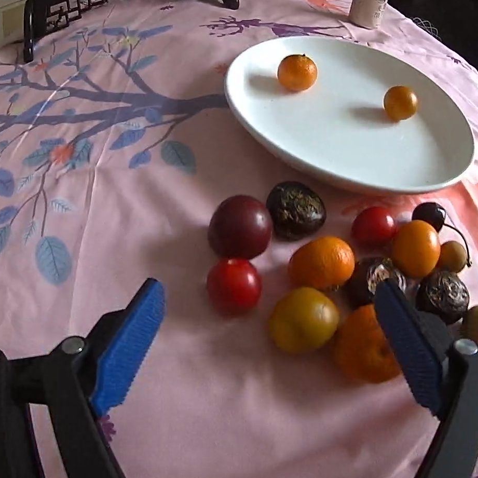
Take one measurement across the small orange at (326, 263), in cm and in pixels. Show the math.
Actual size ≈ 3.9 cm
Endpoints: (288, 263), (354, 263)
Apparent size = 354 - 288 = 66 px
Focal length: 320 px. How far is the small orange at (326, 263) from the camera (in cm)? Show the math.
Distance from the camera = focal length * actual size / apparent size = 320 * 3.9 / 66 = 18.9 cm
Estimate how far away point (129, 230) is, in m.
0.204
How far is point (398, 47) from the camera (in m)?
0.452
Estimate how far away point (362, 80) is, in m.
0.360
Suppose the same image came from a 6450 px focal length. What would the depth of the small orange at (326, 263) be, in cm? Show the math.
Distance from the camera = focal length * actual size / apparent size = 6450 * 3.9 / 66 = 381.1 cm
